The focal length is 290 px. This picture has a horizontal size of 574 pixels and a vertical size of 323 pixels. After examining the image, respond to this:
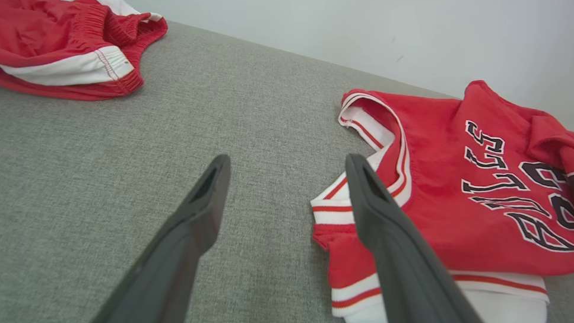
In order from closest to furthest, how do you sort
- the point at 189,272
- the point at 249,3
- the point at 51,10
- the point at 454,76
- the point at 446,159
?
the point at 189,272 < the point at 446,159 < the point at 51,10 < the point at 249,3 < the point at 454,76

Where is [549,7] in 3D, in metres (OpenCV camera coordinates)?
(0.526, -0.308, 0.534)

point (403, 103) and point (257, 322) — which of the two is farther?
point (403, 103)

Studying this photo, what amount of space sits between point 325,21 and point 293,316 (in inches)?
21.31

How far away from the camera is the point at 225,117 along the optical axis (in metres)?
0.231

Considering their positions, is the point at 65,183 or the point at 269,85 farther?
the point at 269,85

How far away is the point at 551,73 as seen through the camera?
61.2cm

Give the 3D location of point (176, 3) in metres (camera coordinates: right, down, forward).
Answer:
(-0.209, -0.301, 0.521)

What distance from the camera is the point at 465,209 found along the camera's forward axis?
20.8cm

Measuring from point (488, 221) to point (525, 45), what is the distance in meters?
0.614

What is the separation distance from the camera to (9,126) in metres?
0.173

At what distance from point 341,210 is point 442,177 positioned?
107 millimetres

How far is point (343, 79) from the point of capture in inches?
14.44

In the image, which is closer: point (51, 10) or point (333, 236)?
point (333, 236)

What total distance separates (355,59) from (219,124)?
0.457m

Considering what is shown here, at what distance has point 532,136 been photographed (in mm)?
304

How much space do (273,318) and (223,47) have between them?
0.310 metres

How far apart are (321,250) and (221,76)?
195 millimetres

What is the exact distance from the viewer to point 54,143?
6.83 inches

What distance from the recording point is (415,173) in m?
0.230

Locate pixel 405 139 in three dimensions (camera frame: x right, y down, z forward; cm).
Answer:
(10.0, -1.9, 23.9)

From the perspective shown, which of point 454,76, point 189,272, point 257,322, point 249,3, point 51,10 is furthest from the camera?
point 454,76

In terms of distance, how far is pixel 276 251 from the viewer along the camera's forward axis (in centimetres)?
16.5
